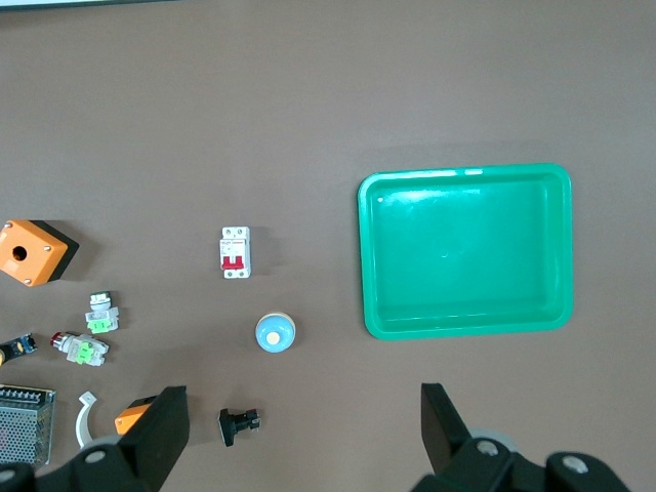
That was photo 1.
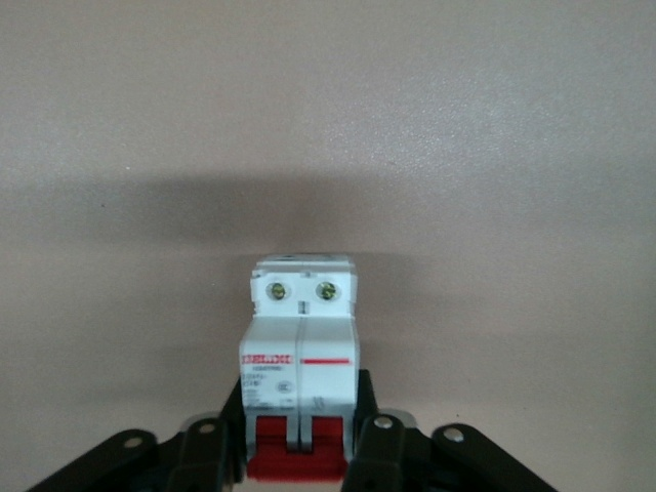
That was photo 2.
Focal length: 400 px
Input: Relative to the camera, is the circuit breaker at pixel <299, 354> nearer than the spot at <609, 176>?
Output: Yes
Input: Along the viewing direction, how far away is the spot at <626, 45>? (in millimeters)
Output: 157 mm
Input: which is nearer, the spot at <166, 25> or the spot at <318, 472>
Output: The spot at <318, 472>
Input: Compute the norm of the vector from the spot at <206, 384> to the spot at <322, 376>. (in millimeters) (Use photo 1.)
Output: 195 mm
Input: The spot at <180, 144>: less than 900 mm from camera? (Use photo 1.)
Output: Yes
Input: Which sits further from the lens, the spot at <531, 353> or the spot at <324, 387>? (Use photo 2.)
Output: The spot at <531, 353>
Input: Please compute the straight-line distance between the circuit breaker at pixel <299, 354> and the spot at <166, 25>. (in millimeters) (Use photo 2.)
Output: 142 mm
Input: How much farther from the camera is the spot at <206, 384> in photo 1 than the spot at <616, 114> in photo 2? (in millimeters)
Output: 500 mm
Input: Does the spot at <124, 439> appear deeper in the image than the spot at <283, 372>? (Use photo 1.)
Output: No
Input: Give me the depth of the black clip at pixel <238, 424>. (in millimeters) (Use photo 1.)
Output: 647 mm
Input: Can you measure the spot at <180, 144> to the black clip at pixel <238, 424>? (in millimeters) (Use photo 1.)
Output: 465 mm
